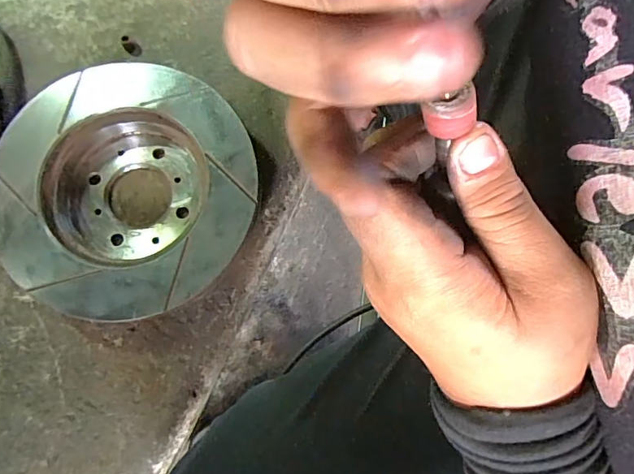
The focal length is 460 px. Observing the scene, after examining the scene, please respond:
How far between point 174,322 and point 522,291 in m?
0.401

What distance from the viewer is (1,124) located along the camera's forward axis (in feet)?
1.589

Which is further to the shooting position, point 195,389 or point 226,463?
point 195,389

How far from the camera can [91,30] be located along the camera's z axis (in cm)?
54.1

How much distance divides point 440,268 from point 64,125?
45.0 centimetres

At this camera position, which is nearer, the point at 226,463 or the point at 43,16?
the point at 226,463

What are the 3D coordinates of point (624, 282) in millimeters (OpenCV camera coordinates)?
(94, 14, 137)

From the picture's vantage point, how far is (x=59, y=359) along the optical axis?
0.466m

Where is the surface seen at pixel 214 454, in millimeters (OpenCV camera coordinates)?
(-53, 114, 245)

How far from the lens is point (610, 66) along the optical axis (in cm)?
15.7

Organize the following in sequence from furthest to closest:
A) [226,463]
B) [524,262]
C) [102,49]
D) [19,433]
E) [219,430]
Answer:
[102,49]
[19,433]
[219,430]
[226,463]
[524,262]

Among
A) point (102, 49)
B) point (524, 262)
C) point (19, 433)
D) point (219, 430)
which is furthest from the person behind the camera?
point (102, 49)

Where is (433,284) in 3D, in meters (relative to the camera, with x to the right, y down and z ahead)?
(0.033, 0.014, 0.130)

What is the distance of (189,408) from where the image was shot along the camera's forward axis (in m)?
0.478

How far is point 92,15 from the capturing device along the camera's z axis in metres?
0.543

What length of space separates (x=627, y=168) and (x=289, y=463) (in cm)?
19.4

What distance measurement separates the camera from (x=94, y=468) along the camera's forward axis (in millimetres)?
444

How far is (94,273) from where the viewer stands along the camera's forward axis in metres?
0.436

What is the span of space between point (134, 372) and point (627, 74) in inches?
18.23

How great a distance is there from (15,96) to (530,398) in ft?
1.955

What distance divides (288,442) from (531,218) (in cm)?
17.1

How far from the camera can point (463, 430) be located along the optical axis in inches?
6.60

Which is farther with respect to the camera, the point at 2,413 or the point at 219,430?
the point at 2,413
